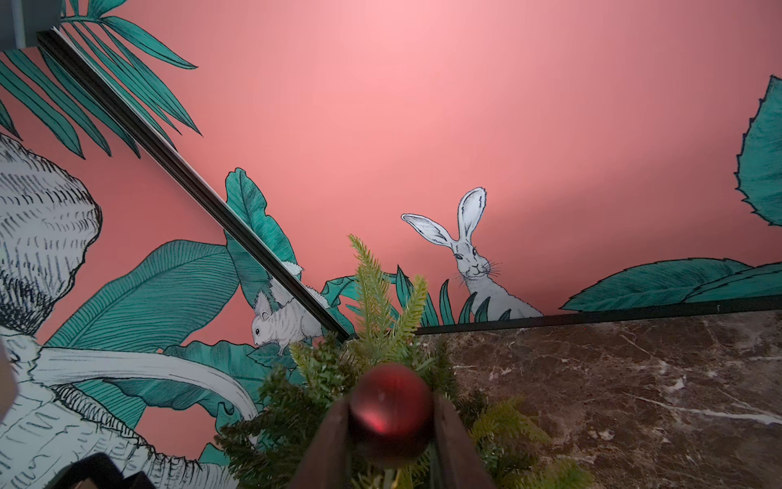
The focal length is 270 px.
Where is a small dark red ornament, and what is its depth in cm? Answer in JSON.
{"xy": [392, 399], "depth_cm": 8.0}
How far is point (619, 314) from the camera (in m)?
0.45
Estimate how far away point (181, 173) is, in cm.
65.9
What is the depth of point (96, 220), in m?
0.54
